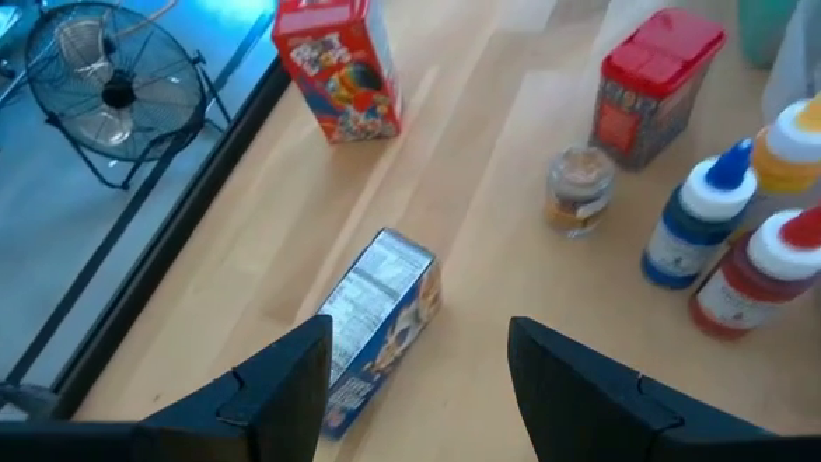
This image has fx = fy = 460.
Would a small move of the gripper to the camera's right take it farther from the red bottle seen at column 769, row 266? Format: JSON
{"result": "no"}
Should the operator aim the camera further right or left to push the blue bottle seen at column 704, row 212 out of the frame sooner? Format: JSON
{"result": "left"}
